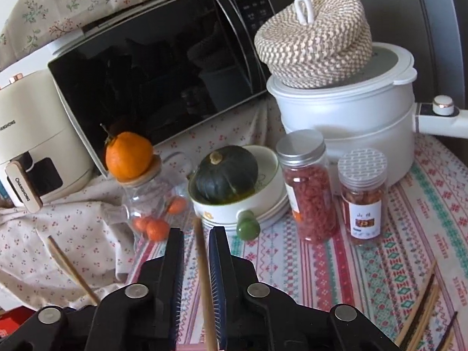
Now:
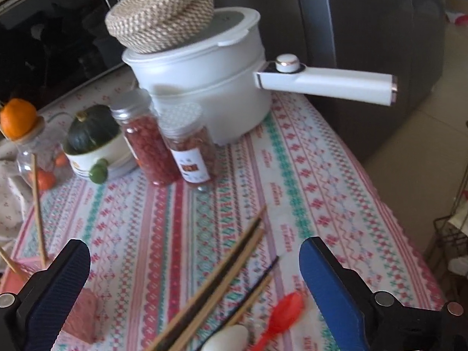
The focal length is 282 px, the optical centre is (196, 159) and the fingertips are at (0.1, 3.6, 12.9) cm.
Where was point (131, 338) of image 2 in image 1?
out of view
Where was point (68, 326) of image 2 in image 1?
out of view
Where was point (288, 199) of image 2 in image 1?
[454, 251]
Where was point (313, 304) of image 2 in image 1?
out of view
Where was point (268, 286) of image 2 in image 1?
[450, 343]
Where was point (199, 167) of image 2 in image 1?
[375, 221]
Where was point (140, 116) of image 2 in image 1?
[313, 162]
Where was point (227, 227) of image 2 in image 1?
[403, 287]
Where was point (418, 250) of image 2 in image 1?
out of view
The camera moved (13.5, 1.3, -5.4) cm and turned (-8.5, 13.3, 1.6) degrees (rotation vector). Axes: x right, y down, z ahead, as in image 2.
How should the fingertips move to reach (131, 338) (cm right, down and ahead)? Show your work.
In image 1: out of view, so can't triangulate
Depth ≈ 26.2 cm
Right of the camera ≈ -7.3 cm
Down from the camera ≈ 20.1 cm
Offset = (right, down, depth) - fingertips = (-7.3, 20.1, 26.2) - (0.1, 3.6, 12.9) = (-7.4, 16.5, 13.3) cm
Is that point where the fingertips would close? no
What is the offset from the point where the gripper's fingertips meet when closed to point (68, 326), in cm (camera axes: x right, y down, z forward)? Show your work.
In image 1: out of view, so can't triangulate
Depth ≈ 24.0 cm
Right of the camera ≈ -13.7 cm
Down from the camera ≈ 18.0 cm
Offset = (right, down, depth) - fingertips = (-13.7, 18.0, 24.0) - (0.1, 3.6, 12.9) = (-13.8, 14.4, 11.1) cm
Is that point where the fingertips would close? no
